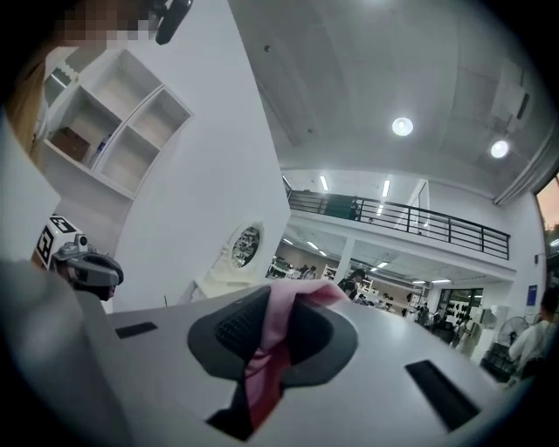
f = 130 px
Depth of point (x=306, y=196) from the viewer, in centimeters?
502.6cm, roughly.
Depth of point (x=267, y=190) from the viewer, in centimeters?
178.2cm, roughly.
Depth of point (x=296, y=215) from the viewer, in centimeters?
454.5cm, roughly.
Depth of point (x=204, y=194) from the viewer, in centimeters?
110.6cm, roughly.
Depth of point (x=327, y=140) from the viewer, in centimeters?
467.7cm, roughly.
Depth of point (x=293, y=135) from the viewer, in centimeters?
525.1cm, roughly.
